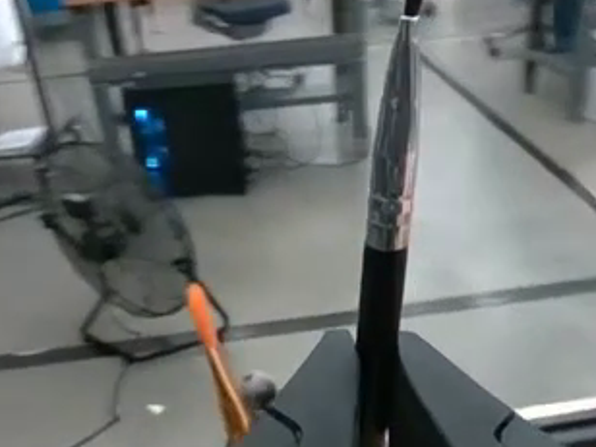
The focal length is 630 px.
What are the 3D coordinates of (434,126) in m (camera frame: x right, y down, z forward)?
(0.701, -0.493, 3.245)

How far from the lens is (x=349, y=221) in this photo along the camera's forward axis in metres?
2.42

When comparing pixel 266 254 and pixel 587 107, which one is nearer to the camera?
pixel 266 254

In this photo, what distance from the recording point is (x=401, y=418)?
0.08 meters

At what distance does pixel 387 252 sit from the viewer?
8.8 cm

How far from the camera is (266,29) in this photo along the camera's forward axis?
12.104ft

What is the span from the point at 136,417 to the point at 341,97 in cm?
189.6

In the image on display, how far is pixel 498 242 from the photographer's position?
84.64 inches

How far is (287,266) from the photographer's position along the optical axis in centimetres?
215.8

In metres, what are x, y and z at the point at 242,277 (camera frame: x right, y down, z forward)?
(-0.185, 0.185, 2.119)

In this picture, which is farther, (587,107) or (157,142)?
(587,107)

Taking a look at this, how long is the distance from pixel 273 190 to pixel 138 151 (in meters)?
0.59

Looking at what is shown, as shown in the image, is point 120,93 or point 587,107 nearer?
point 120,93

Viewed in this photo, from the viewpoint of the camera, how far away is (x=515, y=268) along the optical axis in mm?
1998

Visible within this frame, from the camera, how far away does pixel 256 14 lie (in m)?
3.61

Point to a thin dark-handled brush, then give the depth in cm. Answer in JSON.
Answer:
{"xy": [387, 200], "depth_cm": 8.6}

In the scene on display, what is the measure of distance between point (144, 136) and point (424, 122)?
147.5 centimetres

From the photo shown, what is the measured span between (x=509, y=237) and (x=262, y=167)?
1258 millimetres
